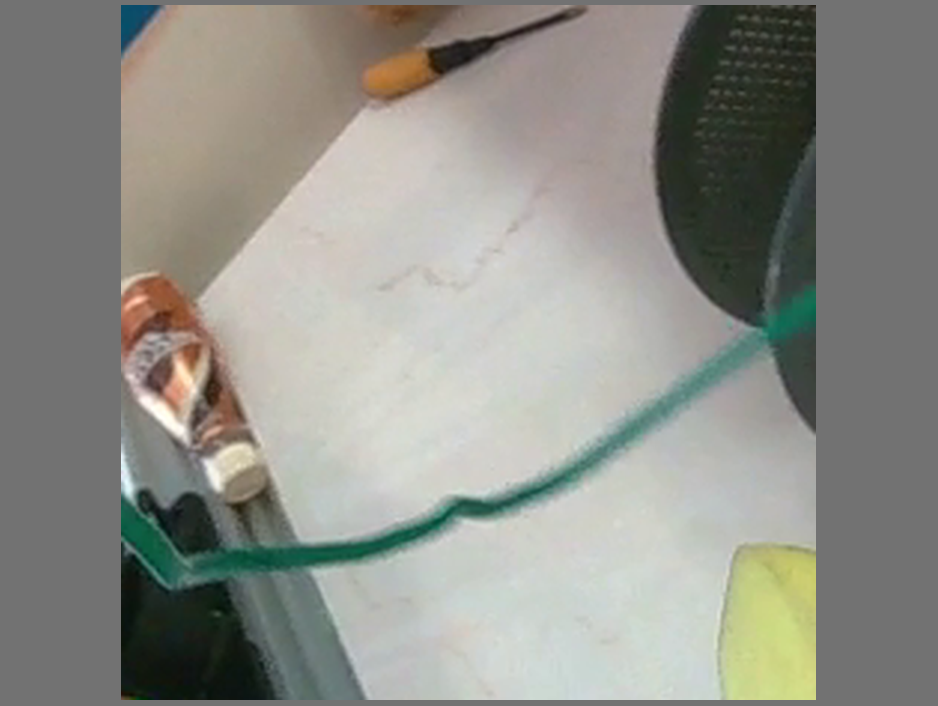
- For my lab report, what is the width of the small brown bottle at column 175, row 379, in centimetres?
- 5.1 cm
